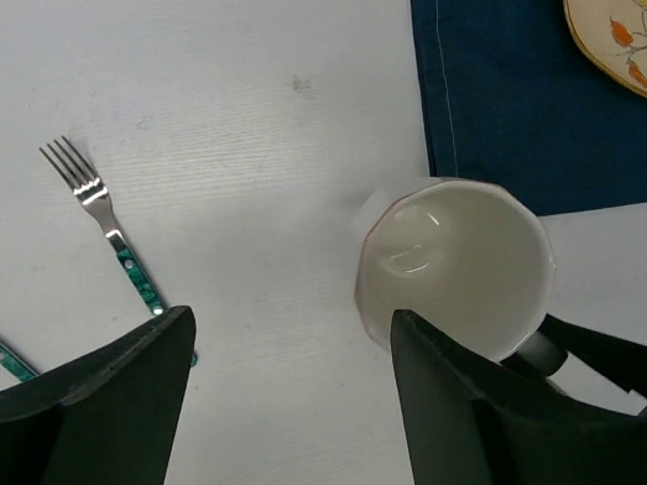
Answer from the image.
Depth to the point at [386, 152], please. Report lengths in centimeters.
Approximately 41.9 cm.
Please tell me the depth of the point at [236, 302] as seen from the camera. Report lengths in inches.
Approximately 16.4 in.
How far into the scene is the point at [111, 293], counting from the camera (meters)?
Approximately 0.401 m.
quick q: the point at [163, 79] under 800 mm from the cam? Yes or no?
Yes.
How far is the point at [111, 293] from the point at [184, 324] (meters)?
Approximately 0.295 m.
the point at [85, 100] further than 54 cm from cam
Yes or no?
No.
